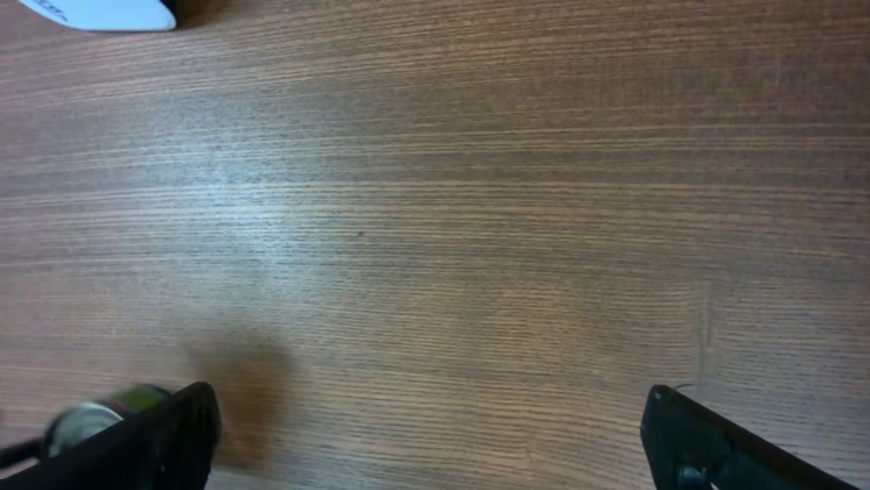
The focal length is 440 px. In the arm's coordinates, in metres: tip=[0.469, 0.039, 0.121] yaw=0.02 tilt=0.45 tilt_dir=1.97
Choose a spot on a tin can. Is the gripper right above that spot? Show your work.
Tin can: at (86, 419)
Going straight down, the gripper lands at: (476, 310)
Error right in the image ≈ -0.217 m
Error up in the image ≈ -0.067 m
Image right, in the arm's axes = (cos(yaw), sin(yaw)) = (cos(0.02), sin(0.02)) = (1.000, 0.020)
Image up, in the arm's axes = (-sin(yaw), cos(yaw)) = (-0.020, 1.000)
Move = error right * image right + error up * image up = -0.217 * (1.000, 0.020) + (-0.067) * (-0.020, 1.000) = (-0.216, -0.071) m
Target = tip + move = (0.469, 0.039) + (-0.216, -0.071) = (0.253, -0.032) m
Length of the move = sqrt((-0.216)^2 + (-0.071)^2) = 0.227 m
Lined up (within 0.02 m)? 0.227 >= 0.02, so no
